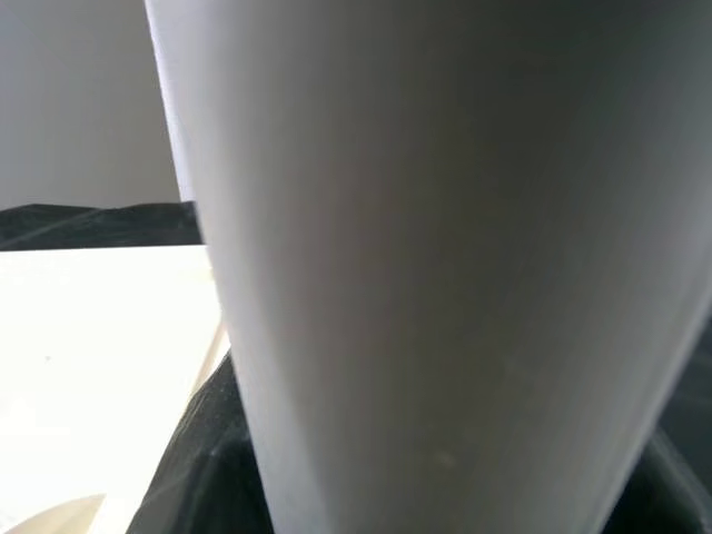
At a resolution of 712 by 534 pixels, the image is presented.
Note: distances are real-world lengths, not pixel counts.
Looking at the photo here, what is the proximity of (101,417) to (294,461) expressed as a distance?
23.6 cm

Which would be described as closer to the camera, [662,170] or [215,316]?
[662,170]

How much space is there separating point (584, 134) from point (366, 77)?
0.022 m

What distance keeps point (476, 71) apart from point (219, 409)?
5.4cm

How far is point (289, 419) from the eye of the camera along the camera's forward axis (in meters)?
0.062

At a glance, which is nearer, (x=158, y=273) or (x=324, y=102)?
(x=324, y=102)

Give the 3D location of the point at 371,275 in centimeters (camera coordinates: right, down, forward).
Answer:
(0.2, 0.2, 5.1)

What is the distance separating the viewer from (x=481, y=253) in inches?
1.87

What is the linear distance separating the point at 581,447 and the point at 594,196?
35mm

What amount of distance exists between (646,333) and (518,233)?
0.034 metres

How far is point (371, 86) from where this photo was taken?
4.4 cm

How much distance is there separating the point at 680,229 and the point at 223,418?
2.52 inches

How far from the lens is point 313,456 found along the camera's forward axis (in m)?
0.062

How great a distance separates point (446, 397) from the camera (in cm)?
5.5

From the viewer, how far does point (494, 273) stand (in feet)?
0.159

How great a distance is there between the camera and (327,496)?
0.063 metres

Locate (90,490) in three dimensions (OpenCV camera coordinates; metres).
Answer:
(-0.119, 0.103, 0.201)

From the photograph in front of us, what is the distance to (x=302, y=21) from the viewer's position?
4.4cm

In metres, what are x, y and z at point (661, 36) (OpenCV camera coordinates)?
(0.029, -0.021, 0.042)

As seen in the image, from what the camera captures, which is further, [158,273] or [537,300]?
[158,273]

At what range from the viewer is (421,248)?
4.8cm
